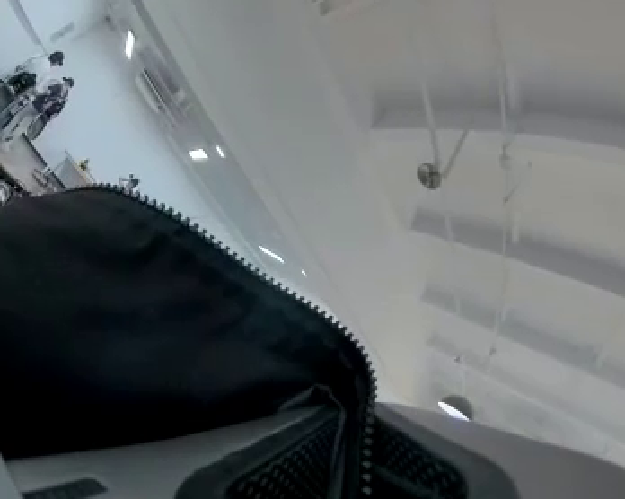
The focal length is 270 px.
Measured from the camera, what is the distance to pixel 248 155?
7.010 feet

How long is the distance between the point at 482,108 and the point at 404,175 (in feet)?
3.98

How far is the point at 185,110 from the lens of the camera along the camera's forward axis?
556.7cm

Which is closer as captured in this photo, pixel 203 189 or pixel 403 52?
pixel 403 52

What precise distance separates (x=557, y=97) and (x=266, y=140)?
2.20m

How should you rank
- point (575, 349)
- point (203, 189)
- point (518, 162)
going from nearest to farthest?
1. point (518, 162)
2. point (575, 349)
3. point (203, 189)

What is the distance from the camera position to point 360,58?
2.16m

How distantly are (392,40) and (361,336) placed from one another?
359.9cm

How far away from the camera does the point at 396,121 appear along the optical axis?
7.774 ft

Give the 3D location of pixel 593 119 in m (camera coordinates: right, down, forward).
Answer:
(1.798, -0.918, 1.134)

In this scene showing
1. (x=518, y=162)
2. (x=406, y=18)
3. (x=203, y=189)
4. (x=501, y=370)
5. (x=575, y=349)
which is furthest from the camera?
(x=203, y=189)

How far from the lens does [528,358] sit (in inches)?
120.83

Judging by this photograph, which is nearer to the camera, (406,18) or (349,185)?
(406,18)

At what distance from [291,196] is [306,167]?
0.972 ft

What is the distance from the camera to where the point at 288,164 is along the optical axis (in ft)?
7.76

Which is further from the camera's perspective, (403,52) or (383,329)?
(383,329)

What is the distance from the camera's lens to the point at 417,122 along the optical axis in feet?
7.15

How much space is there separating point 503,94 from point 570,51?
53.7 cm

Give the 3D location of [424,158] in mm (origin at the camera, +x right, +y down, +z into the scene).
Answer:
(1121, -947, 2555)

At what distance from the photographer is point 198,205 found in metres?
6.95

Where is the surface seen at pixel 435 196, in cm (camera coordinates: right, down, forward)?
(141.3, -63.6, 292.3)

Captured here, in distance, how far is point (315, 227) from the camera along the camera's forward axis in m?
2.75

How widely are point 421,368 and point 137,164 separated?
8.10m
